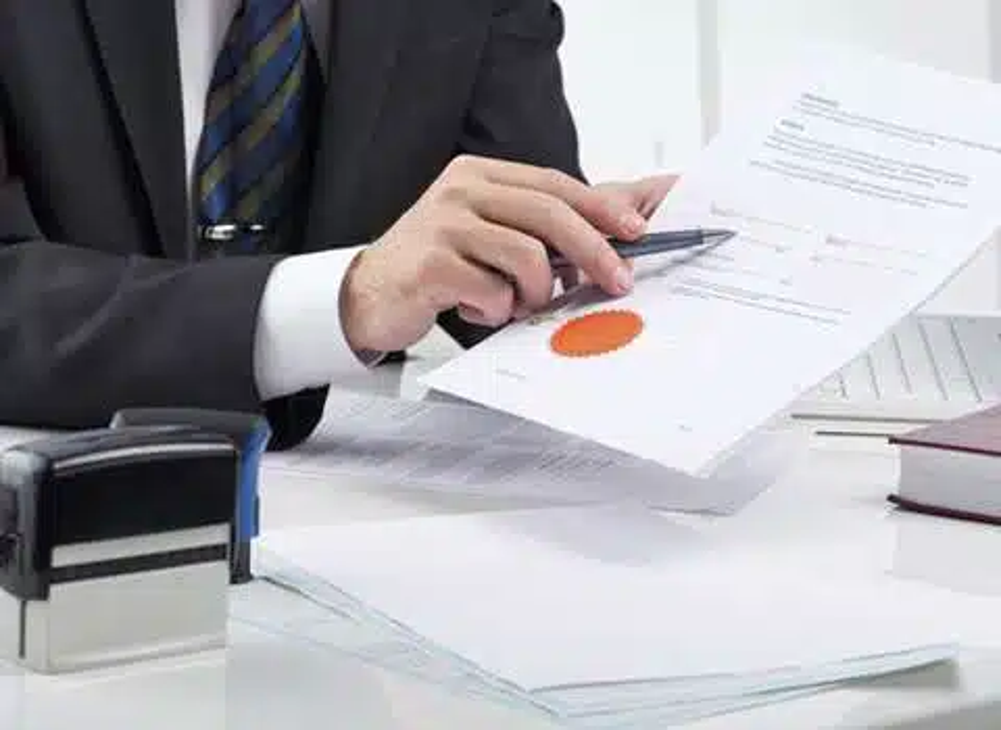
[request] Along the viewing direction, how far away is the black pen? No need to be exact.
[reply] Around 1.5 m.
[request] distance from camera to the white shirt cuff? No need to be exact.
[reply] Around 1.6 m.
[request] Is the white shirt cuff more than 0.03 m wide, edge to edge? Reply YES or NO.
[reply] YES.
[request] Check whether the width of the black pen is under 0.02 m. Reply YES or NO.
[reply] YES.
